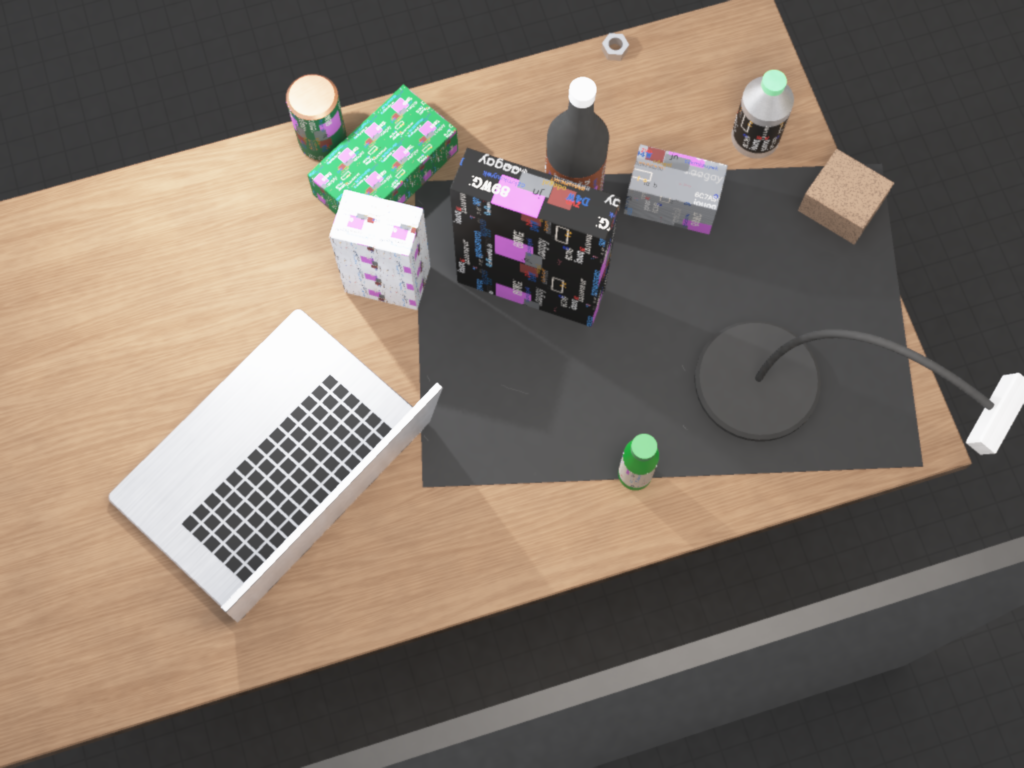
* **the nut at column 615, row 53 compared to the box at column 381, row 249, nearer:** The box.
* **greater camera distance (the bottle at column 762, row 115, the point at column 402, row 725):** The point at column 402, row 725.
* **the point at column 768, row 419 camera range:** 1.8 metres.
* **the point at column 407, row 254 depth (from camera):** 1.7 metres.
* **z offset the point at column 21, row 154 from the point at column 353, row 235:** 0.9 metres.
* **the point at column 702, row 621 depth from viewpoint:** 2.4 metres.
* **camera range to the point at column 901, row 164:** 2.7 metres.
